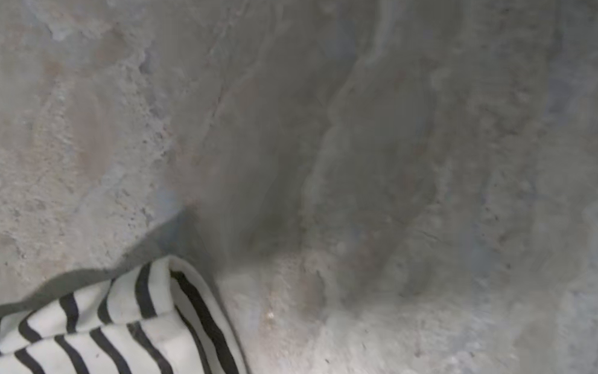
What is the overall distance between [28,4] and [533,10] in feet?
0.447

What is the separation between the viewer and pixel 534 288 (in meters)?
0.121

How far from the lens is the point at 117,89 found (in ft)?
0.395

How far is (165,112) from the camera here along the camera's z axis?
4.74 inches

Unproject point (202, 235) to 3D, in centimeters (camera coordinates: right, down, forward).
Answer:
(-3.0, 1.4, 12.4)

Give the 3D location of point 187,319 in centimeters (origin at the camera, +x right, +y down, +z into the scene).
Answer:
(-3.5, 4.0, 12.3)

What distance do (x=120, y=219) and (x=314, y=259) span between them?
0.206 ft

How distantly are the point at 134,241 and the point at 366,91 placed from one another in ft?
0.265

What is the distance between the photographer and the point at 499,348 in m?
0.124

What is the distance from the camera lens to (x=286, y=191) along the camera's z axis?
0.398 ft

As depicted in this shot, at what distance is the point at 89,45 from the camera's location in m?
0.119

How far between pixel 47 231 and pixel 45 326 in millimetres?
31

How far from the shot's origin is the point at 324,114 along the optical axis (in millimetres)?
119

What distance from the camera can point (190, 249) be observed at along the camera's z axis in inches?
4.90

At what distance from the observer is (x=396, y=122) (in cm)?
11.8

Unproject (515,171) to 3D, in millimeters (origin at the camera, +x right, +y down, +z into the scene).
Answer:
(53, -2, 119)

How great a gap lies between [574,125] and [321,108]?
0.196 ft

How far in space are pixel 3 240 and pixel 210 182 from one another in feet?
0.263
